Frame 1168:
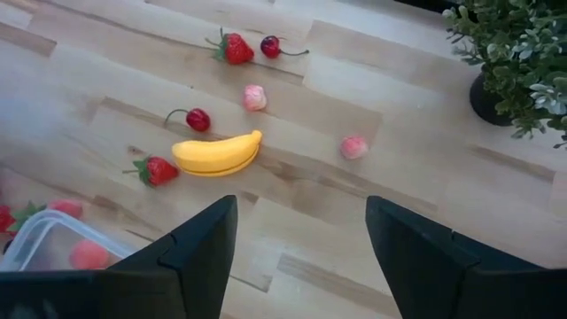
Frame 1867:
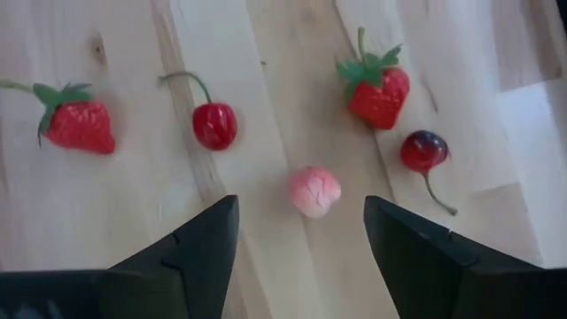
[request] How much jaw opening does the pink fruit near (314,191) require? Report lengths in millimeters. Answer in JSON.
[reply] {"answer_mm": 25}
